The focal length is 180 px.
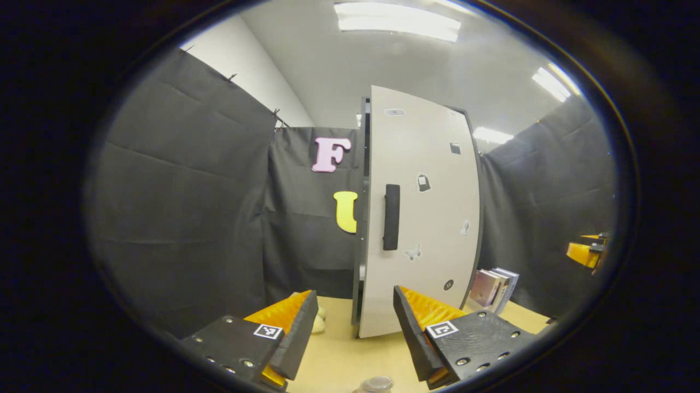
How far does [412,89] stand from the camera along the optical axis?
2009 mm

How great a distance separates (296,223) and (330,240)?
0.27m

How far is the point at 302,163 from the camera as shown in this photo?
1.31 metres

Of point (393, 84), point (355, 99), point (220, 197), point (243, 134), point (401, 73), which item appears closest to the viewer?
point (220, 197)

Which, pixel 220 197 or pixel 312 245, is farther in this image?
pixel 312 245

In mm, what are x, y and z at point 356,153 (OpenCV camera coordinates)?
(60, -413, 1372)

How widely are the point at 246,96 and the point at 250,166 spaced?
2.022 ft

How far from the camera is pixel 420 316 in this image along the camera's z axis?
0.08 meters

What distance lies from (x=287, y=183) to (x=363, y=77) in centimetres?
212.6

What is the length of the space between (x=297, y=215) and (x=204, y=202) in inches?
24.83

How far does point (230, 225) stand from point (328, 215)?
0.66 m

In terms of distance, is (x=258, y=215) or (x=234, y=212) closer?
(x=234, y=212)

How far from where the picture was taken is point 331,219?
3.900 feet

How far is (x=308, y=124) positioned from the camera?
3.00 m

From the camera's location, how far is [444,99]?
1.92 metres

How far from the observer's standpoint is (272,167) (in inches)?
47.82

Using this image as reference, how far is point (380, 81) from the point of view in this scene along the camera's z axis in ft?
6.53

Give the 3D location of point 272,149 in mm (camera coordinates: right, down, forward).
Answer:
(-614, -445, 1244)

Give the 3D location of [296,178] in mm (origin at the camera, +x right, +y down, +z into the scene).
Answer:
(-395, -167, 1249)

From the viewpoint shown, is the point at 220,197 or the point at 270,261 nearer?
the point at 220,197

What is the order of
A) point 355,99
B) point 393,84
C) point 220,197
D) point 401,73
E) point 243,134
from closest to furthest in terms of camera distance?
1. point 220,197
2. point 243,134
3. point 401,73
4. point 393,84
5. point 355,99

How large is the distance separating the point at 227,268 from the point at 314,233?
63.4 centimetres

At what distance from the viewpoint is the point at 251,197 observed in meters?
1.05
